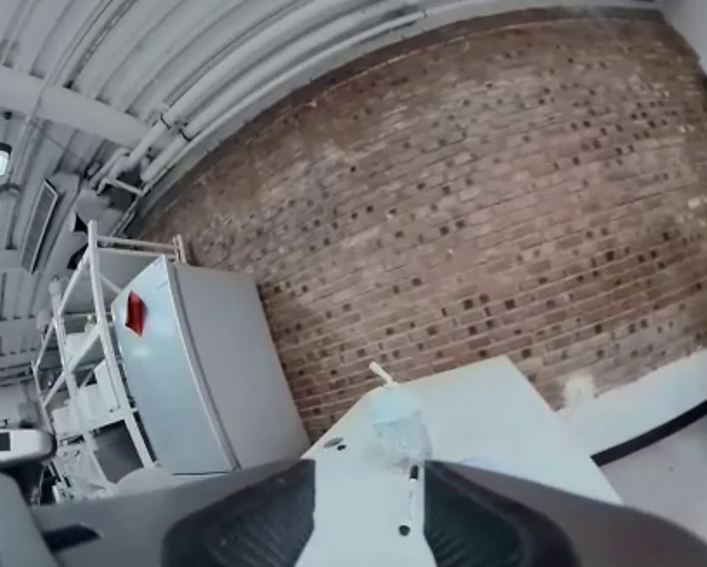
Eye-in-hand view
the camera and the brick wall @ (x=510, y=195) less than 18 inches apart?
Nope.

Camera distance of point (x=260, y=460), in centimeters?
I'd say 90.2 centimeters.

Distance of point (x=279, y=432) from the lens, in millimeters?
Depth: 1088 millimeters.

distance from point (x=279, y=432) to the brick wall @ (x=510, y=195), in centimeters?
Approximately 155.2 centimeters.

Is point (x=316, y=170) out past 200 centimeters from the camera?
Nope.

